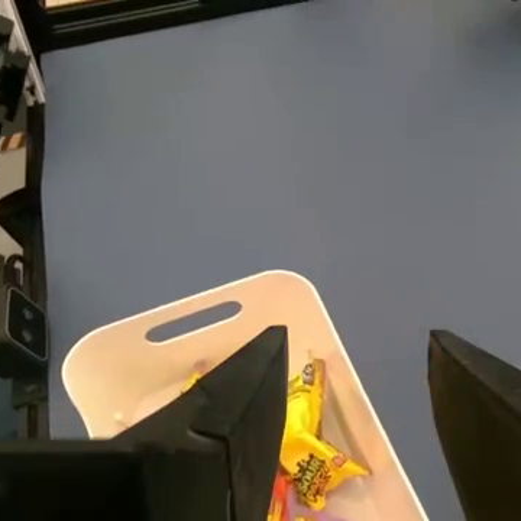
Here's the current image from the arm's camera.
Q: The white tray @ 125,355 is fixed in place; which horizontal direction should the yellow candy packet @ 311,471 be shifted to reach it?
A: Left
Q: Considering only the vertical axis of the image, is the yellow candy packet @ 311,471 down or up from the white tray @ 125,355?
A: Down
